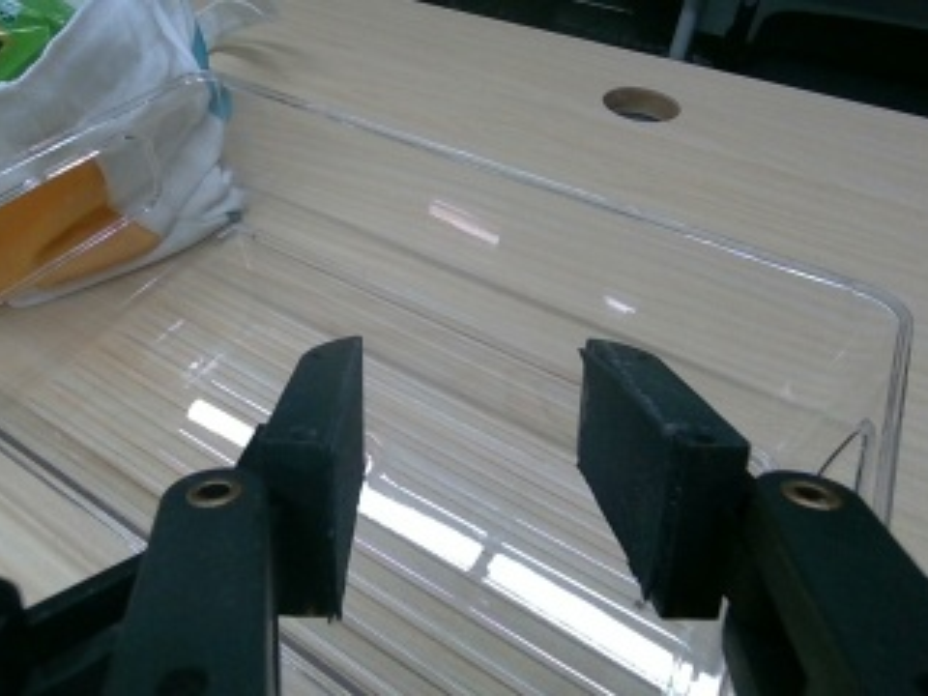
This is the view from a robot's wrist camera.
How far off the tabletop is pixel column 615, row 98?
About 0.0 in.
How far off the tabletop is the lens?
About 7.4 in.
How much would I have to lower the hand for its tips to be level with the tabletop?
About 4.0 in.
